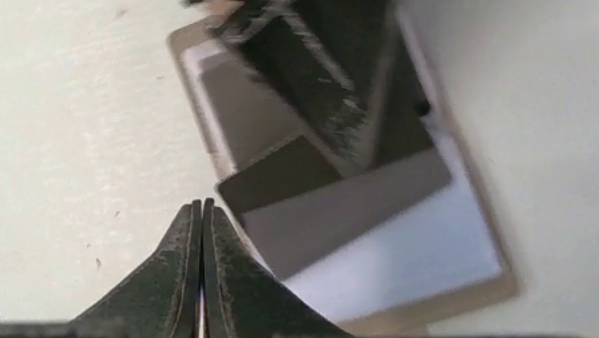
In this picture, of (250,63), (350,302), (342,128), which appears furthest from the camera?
(350,302)

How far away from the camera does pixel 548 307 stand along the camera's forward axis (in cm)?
26.2

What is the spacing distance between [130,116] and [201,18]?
0.056m

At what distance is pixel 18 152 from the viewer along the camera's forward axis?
0.855ft

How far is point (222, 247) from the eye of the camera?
10.9 centimetres

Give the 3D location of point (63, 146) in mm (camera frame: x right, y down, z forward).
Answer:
(-112, -11, 261)

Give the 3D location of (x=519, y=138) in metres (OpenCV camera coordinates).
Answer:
(0.091, -0.013, 0.261)

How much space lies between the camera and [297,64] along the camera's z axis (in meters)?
0.208

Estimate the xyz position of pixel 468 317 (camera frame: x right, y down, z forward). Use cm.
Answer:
(7.0, 6.3, 26.1)

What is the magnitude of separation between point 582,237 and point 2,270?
261 mm

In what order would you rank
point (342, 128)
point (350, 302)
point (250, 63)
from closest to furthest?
point (250, 63) → point (342, 128) → point (350, 302)

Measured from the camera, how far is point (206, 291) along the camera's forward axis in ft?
0.297

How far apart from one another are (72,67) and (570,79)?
22.0cm

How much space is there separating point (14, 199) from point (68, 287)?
0.050m

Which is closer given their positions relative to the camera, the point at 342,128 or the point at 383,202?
the point at 342,128

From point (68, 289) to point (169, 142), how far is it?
0.085 metres

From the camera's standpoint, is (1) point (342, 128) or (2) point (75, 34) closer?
(1) point (342, 128)

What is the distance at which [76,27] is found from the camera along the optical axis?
0.852ft

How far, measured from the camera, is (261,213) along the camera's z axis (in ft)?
0.810

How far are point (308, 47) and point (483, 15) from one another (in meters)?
0.096

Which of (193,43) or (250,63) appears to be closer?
(250,63)

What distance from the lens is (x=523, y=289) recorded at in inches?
10.33

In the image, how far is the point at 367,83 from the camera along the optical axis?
0.218 metres
